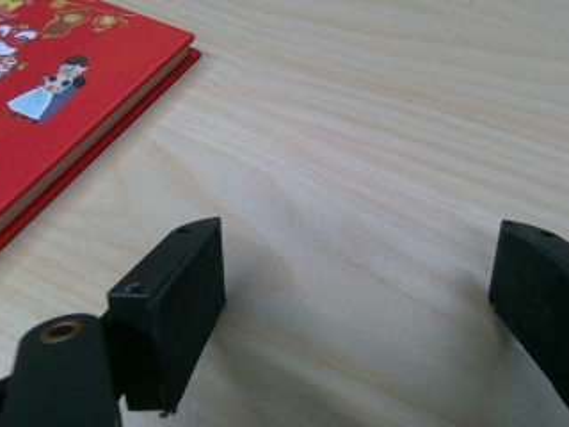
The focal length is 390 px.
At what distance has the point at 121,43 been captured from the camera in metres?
0.146

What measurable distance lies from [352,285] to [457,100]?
0.082 metres

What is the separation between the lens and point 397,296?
102 millimetres

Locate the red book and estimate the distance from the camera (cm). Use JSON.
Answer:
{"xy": [24, 107], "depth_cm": 13.2}

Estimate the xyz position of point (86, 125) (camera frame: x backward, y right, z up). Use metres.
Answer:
(-0.127, -0.062, 0.028)

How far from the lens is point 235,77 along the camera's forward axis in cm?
15.0

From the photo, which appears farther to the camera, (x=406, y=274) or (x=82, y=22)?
(x=82, y=22)

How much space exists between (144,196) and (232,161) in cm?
2.9

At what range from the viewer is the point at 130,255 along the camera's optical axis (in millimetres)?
115

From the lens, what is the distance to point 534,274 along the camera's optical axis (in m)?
0.071

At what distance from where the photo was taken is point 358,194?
0.119 metres

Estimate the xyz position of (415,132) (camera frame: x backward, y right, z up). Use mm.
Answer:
(-130, 45, 28)

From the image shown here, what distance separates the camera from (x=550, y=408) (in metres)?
0.085

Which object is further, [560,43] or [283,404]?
[560,43]

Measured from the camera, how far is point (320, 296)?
104mm

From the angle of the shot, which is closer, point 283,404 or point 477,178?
point 283,404

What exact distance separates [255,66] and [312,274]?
0.089 meters

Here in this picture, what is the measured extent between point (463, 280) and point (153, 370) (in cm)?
8.1
